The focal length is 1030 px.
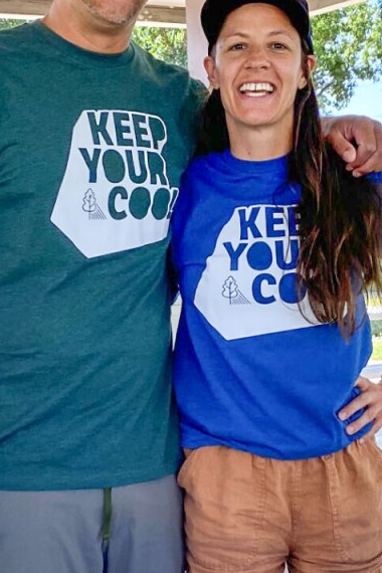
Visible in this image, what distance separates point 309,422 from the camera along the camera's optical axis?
5.70 feet

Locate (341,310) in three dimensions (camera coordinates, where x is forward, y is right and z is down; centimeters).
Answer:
(175, 25, 4)

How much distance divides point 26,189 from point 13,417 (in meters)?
0.38

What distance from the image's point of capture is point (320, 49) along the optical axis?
15.0 meters

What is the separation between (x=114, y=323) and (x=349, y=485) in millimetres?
484

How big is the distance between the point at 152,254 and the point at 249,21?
43 cm

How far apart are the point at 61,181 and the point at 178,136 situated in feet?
0.87

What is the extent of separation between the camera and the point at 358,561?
1.73 metres

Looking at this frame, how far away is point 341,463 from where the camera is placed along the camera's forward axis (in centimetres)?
175

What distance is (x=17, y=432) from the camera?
170 cm

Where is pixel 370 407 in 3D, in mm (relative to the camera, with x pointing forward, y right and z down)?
(1819, 314, 214)

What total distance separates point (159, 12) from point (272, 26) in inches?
159

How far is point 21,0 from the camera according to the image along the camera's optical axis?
548 centimetres

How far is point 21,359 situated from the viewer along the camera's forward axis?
5.56 feet

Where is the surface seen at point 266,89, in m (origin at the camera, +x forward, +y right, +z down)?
(1.80, 0.13, -0.33)

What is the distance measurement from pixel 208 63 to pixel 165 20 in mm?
3922

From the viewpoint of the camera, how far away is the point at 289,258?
1764 millimetres

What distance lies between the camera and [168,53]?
53.0 ft
